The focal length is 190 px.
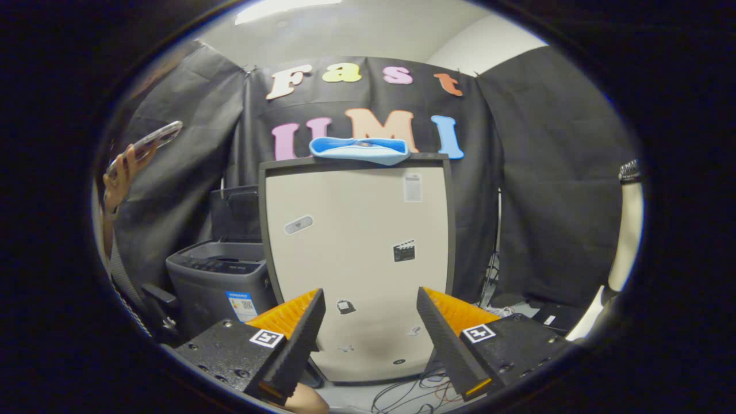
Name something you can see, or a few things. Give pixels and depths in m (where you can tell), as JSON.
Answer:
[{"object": "tall beige cabinet", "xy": [356, 259], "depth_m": 0.316}, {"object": "small grey washing machine", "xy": [221, 282], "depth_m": 0.260}, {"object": "phone", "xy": [152, 139]}]

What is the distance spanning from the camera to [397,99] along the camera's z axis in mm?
767

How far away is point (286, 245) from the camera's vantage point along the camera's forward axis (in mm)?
298

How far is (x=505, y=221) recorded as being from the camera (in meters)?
0.944

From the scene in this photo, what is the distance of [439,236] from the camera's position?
340 mm

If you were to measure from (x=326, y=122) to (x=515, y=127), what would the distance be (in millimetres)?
1096

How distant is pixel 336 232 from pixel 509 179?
1096 millimetres

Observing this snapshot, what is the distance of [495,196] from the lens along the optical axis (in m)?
0.907

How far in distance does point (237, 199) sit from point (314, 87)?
74.1cm

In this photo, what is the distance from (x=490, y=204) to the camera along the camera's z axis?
2.924 feet

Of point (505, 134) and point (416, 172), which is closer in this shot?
point (416, 172)

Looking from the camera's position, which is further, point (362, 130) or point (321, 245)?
point (362, 130)

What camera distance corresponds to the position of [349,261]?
0.314m

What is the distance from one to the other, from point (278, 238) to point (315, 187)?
120mm

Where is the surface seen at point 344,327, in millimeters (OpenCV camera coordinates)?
(-55, 259, 310)

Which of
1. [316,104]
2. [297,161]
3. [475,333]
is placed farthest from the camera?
[316,104]

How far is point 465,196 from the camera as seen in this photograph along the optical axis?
33.75 inches

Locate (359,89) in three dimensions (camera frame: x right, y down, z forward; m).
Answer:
(-0.061, -0.726, 0.755)
